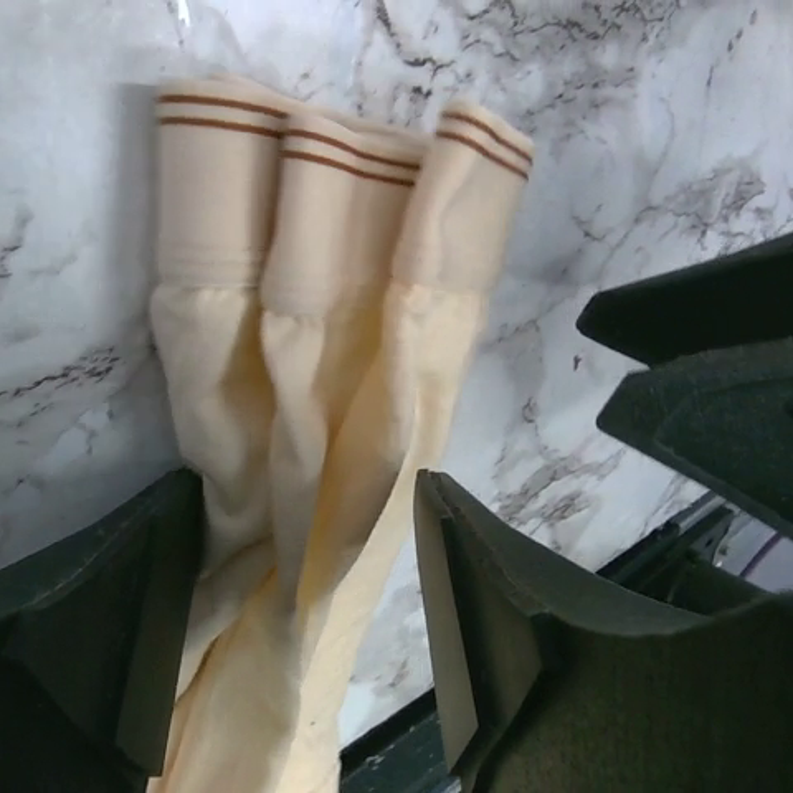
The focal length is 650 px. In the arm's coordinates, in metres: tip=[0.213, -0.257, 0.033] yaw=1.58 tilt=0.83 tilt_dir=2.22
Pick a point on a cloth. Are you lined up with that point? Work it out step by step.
Cloth: at (314, 380)
Where the gripper would land if lowered vertically: (306, 486)
Error right in the image ≈ -0.004 m
Error up in the image ≈ 0.029 m
Image right, in the arm's axes = (cos(yaw), sin(yaw)) = (cos(1.58), sin(1.58)) = (-0.009, 1.000)
Image up, in the arm's axes = (-sin(yaw), cos(yaw)) = (-1.000, -0.009)
Move = error right · image right + error up · image up = -0.004 · (-0.009, 1.000) + 0.029 · (-1.000, -0.009) = (-0.029, -0.004) m
Target = tip + move = (0.213, -0.257) + (-0.029, -0.004) = (0.184, -0.261) m
Distance to move = √((-0.029)² + (-0.004)²) = 0.029 m
Lined up (within 0.02 m)? 0.029 ≥ 0.02, so no
